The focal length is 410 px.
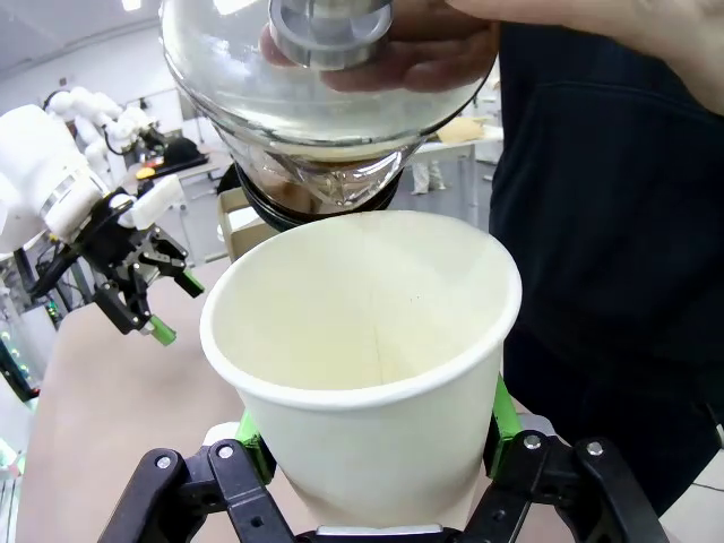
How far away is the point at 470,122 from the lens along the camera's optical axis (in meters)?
1.829

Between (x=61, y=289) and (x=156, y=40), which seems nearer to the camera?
(x=61, y=289)

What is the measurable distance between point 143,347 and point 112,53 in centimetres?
599.3

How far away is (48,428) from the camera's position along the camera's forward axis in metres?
0.437

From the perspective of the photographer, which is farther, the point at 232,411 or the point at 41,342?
the point at 41,342

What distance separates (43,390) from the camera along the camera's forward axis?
1.671 feet

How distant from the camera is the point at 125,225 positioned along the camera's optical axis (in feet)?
1.228

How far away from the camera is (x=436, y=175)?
13.639 ft

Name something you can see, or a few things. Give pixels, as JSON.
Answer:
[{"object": "cup", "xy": [362, 373]}]

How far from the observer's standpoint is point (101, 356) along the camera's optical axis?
0.582 m

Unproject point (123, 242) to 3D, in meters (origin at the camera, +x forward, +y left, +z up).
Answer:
(0.394, 0.259, 0.040)

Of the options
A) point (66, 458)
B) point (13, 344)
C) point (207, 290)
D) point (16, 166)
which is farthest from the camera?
point (13, 344)

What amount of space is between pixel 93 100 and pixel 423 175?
3134 millimetres

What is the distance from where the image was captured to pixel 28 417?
22.64 inches

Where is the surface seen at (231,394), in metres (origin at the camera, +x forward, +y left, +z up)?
(0.484, 0.164, -0.143)

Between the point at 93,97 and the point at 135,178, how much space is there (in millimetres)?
521

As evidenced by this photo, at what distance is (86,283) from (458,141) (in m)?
2.416

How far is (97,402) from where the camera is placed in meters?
0.484
